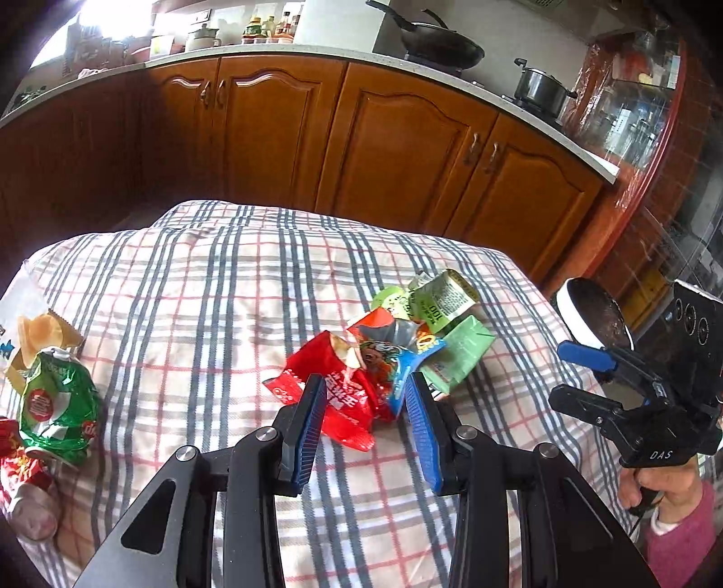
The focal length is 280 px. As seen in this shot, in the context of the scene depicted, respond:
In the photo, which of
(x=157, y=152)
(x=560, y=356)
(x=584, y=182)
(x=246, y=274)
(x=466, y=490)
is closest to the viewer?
(x=466, y=490)

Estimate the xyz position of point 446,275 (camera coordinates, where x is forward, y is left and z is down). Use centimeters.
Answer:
(32.9, -9.6, -4.0)

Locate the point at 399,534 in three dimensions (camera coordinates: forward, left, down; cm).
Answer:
(15.5, -2.4, 16.1)

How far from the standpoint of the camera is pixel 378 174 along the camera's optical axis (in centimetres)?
84.8

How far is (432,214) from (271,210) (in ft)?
1.920

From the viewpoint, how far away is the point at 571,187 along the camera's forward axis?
28.50 inches

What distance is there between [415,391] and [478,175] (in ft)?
2.902

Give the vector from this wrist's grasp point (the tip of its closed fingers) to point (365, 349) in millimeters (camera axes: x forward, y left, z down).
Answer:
(91, 0, -4)

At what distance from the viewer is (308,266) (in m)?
0.320

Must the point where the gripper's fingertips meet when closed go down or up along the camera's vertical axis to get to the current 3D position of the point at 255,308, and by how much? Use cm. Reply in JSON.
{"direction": "up", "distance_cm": 3.6}

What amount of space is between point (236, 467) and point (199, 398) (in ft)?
0.528

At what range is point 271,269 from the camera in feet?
0.992

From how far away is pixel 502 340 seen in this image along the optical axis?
327 millimetres

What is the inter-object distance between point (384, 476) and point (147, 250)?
1.173 feet

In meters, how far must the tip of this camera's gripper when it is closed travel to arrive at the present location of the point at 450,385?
0.101

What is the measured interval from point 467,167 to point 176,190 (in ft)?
3.764

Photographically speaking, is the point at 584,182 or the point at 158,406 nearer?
the point at 158,406

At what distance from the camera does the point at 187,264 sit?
0.275 m

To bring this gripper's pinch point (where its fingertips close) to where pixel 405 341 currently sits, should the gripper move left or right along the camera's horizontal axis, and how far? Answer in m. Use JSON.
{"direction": "right", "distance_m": 0.032}

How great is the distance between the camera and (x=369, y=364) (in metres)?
0.219

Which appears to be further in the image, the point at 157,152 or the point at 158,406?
the point at 157,152

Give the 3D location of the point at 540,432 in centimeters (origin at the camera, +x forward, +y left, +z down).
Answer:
(24.3, -18.8, 13.2)

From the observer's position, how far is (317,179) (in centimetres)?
88.6

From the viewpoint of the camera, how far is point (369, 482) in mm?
182

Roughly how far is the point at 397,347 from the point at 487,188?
0.815 m

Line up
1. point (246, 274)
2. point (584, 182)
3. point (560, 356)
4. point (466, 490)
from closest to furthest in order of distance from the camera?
1. point (466, 490)
2. point (560, 356)
3. point (246, 274)
4. point (584, 182)

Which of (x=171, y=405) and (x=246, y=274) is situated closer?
(x=171, y=405)
